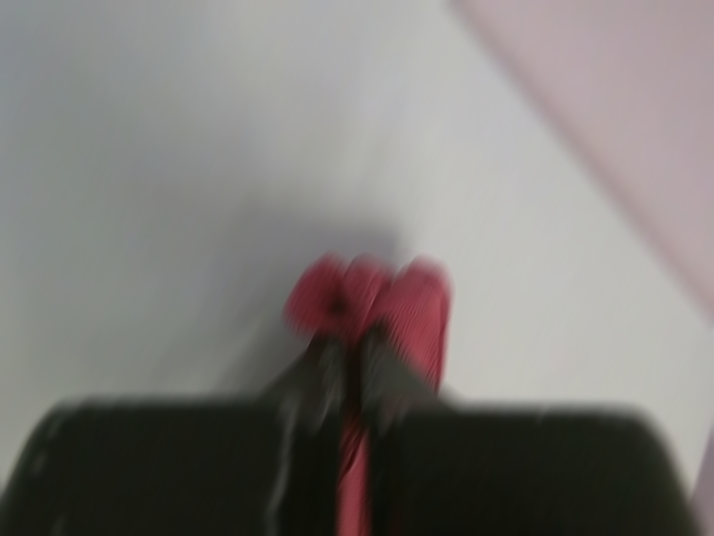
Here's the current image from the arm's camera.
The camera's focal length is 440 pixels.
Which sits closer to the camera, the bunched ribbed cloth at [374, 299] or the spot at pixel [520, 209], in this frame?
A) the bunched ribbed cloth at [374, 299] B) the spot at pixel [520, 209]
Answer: A
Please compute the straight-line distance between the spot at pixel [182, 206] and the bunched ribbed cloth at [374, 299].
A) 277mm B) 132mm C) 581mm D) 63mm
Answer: D
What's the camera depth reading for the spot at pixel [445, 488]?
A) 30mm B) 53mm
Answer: A
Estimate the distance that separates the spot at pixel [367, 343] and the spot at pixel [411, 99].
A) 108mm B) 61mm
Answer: A
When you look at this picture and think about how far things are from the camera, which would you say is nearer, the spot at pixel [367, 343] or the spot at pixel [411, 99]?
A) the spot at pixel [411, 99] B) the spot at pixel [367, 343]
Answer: B
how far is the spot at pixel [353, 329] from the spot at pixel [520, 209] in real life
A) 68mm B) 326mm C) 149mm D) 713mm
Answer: C
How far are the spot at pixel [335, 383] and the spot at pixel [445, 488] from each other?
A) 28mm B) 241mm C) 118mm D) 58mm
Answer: D
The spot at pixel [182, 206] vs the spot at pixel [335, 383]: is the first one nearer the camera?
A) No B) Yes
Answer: A
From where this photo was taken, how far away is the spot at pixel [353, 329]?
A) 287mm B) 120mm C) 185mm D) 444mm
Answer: B
